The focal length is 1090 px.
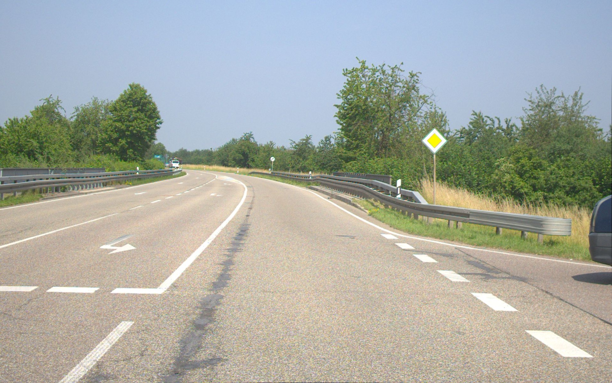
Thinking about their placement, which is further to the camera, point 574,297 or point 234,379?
point 574,297

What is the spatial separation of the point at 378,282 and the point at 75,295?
377cm

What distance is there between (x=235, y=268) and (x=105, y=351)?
20.3ft

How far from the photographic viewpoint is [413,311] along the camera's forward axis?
1079cm

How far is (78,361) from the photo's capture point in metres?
7.94

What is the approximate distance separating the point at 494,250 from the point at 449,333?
30.7 ft

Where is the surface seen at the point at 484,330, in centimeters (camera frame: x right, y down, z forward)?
(162, 128, 982)

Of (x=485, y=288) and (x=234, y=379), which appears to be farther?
(x=485, y=288)

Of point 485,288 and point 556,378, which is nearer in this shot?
point 556,378

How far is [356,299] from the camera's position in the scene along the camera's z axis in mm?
11589

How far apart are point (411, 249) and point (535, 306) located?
692cm

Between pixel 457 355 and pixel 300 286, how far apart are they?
4.42 m

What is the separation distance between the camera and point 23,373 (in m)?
7.52

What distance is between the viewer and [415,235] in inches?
861

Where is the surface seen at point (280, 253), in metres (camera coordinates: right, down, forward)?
(-0.37, 1.02, 16.99)

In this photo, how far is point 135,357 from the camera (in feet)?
26.9

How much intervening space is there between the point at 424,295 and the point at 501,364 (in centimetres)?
404

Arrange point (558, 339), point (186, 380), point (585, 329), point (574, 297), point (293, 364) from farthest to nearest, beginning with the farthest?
point (574, 297)
point (585, 329)
point (558, 339)
point (293, 364)
point (186, 380)

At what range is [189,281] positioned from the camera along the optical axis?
42.9 ft

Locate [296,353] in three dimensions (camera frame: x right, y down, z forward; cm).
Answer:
(-6, 128, 851)

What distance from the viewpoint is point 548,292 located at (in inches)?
504

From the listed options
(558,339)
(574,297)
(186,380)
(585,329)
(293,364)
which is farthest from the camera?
(574,297)

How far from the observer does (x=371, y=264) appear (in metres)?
15.5
